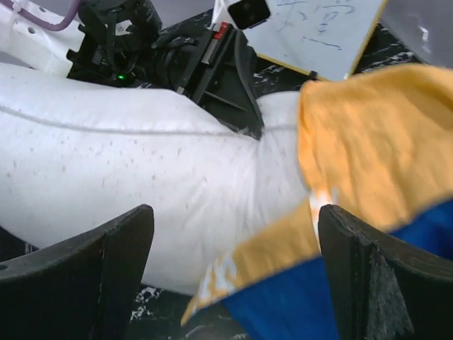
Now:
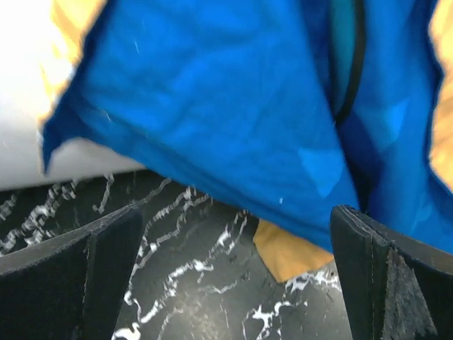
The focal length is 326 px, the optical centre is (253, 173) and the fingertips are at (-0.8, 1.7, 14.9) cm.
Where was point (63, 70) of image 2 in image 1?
[227, 287]
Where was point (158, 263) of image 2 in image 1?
out of view
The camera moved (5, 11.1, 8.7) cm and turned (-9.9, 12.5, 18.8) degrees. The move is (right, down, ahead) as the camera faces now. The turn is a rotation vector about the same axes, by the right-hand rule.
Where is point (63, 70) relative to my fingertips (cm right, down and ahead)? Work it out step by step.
Match in image 1: (227, 287)
Lens distortion: small
Corrected for the turn = (227, 287) rotated by (9.9, -12.5, -18.8) degrees = (186, 244)
Disparity in y = 244 − 70 = 174 px
Pixels from centre = 244 − 173 = 71 px
Depth = (focal length × move down − pixels from centre × move ahead) ÷ disparity = (326 × 11.1 − 71 × 8.7) ÷ 174 = (3618.6 − 617.7) ÷ 174 = 3000.9 ÷ 174 = 17.2 cm
Right of the camera ≈ -10.2 cm
Down from the camera ≈ -5.5 cm
Offset = (right, down, depth) − fingertips = (-10.2, -5.5, 17.2) − (-0.8, 1.7, 14.9) = (-9.4, -7.2, 2.3) cm
If I closed now, would that point be between the fingertips? no
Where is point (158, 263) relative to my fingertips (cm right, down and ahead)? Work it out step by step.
Match in image 1: out of view, so can't triangulate
Depth ≈ 35.4 cm
Right of the camera ≈ -10.5 cm
Down from the camera ≈ 9.8 cm
Offset = (right, down, depth) − fingertips = (-10.5, 9.8, 35.4) − (-0.8, 1.7, 14.9) = (-9.7, 8.1, 20.5) cm
If I closed now, would that point be between the fingertips? no
